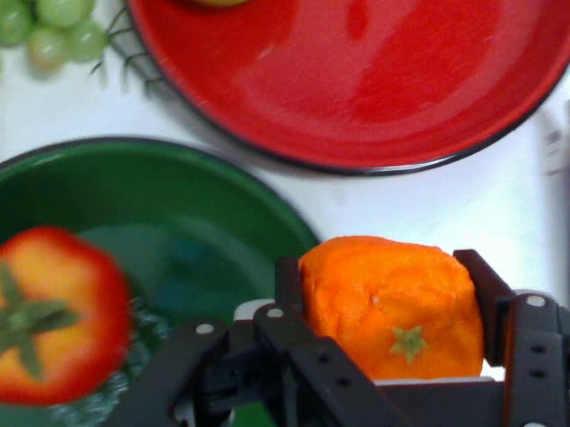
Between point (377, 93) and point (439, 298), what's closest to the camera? point (439, 298)
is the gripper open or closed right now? it's closed around something, with its jaws held apart by what it's gripping.
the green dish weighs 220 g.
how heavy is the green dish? 220 g
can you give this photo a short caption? gripper holding an orange fruit beside red and green dishes
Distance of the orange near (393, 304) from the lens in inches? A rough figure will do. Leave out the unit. 6
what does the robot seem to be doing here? it seems to be picking up or moving a piece of fruit near a couple of dishes.
